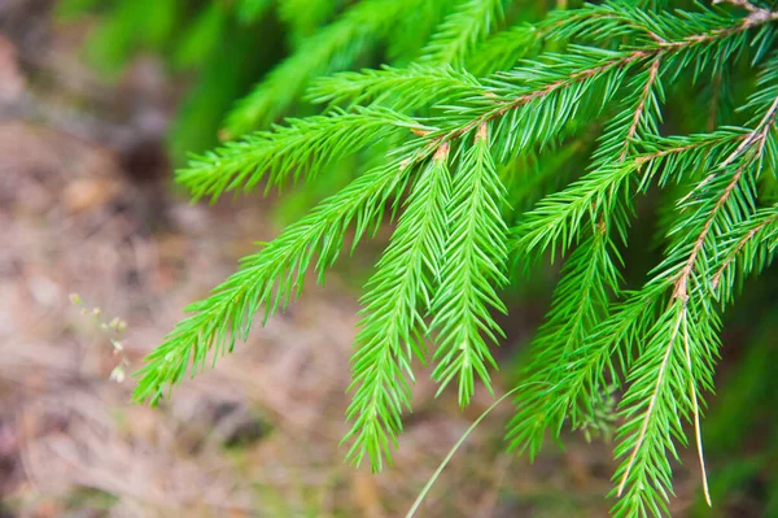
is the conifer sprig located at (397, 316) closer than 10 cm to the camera no
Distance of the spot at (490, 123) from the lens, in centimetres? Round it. 27 cm
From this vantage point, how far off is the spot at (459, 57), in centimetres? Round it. 31 cm
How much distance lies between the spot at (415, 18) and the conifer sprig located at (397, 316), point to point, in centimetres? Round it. 15 cm
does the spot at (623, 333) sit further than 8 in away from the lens yes
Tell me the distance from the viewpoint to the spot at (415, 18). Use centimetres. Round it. 34 cm
